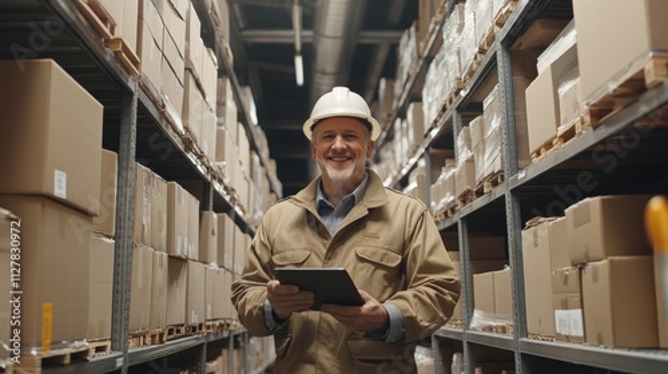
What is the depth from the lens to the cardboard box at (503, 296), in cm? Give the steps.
Edges: (503, 268), (505, 319)
Real span parallel to the image plane: about 29.7 cm
Apparent span = sqrt((505 - 503)^2 + (319 - 268)^2) = 51 px
Focal length: about 680 px
Depth = focal length * real span / apparent span = 680 * 29.7 / 51 = 396.0 cm
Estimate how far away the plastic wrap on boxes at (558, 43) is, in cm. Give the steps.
Edges: (575, 29), (537, 70)
Real span parallel to the image plane: about 25.7 cm
Apparent span = sqrt((575 - 537)^2 + (70 - 29)^2) = 56 px
Depth = focal length * real span / apparent span = 680 * 25.7 / 56 = 312.1 cm
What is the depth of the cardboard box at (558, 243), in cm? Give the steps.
Edges: (555, 219), (561, 268)
Real span parallel to the image plane: about 22.0 cm
Apparent span = sqrt((561 - 555)^2 + (268 - 219)^2) = 49 px
Depth = focal length * real span / apparent span = 680 * 22.0 / 49 = 305.3 cm
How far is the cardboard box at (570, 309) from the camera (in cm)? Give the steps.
Edges: (565, 267), (570, 342)
Real span parallel to the image plane: about 31.4 cm
Apparent span = sqrt((570 - 565)^2 + (342 - 267)^2) = 75 px
Depth = focal length * real span / apparent span = 680 * 31.4 / 75 = 284.7 cm
